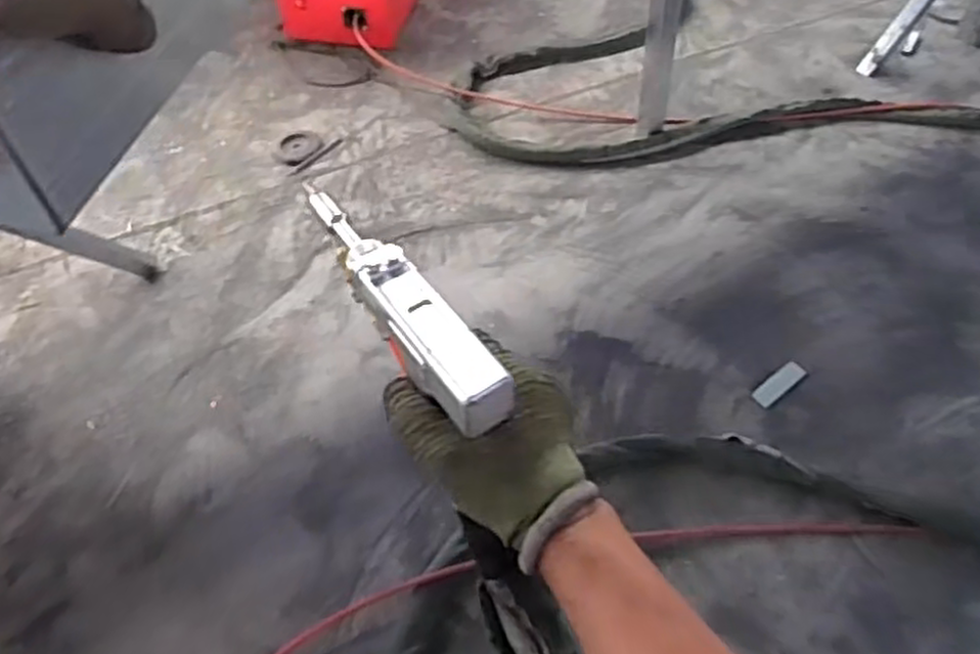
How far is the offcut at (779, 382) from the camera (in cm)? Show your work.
Opposite edges: (756, 403), (801, 365)
Actual size ≈ 9.1 cm
Apparent size = √((801 − 756)² + (403 − 365)²) = 59 px
Focal length ≈ 770 px
Distance = focal length × actual size / apparent size = 770 × 9.1 / 59 = 118.8 cm
